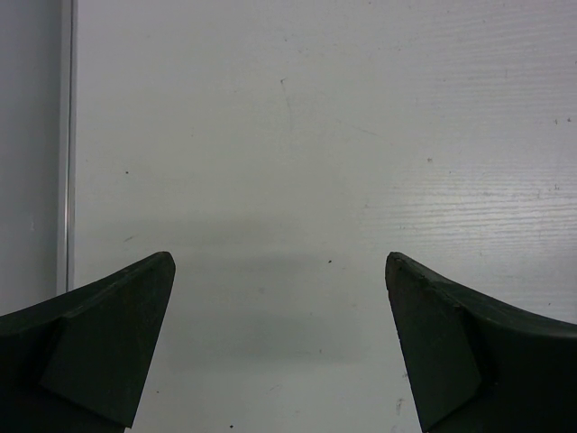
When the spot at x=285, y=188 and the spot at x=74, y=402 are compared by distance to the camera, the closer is the spot at x=74, y=402.
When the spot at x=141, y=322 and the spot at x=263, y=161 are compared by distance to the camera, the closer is the spot at x=141, y=322.
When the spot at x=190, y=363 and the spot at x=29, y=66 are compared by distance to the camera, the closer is the spot at x=190, y=363.
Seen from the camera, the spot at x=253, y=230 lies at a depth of 26.6 cm.
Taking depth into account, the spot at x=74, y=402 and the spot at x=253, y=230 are 18.8 cm apart.
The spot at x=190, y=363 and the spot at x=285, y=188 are 15.3 cm apart.
